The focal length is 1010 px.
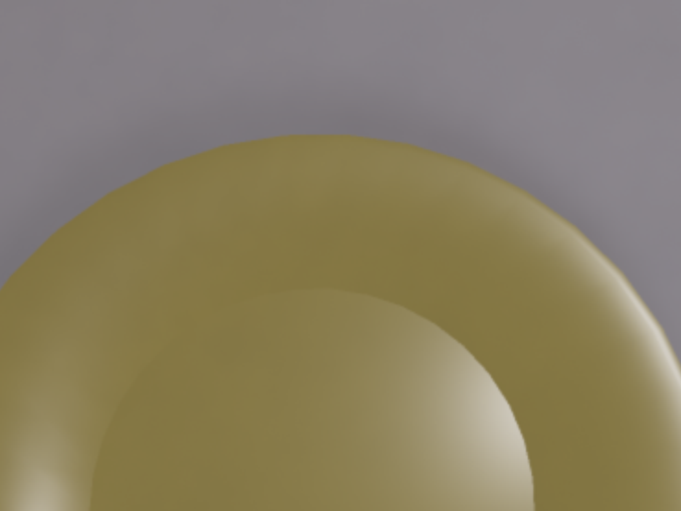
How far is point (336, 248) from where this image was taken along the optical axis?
0.308 m

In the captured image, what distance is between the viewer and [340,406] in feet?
0.962

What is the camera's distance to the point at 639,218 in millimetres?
317

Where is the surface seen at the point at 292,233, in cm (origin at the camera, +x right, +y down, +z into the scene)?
(-1.5, -0.7, 30.9)

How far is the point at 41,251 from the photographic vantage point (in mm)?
304

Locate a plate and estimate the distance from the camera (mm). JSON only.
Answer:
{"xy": [314, 463], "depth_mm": 287}

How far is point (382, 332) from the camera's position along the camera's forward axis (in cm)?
30.2

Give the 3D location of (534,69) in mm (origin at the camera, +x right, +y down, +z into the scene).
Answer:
(64, -62, 340)

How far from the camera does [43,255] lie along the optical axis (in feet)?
0.996

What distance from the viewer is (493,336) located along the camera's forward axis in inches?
11.68

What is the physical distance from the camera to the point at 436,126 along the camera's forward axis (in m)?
0.333
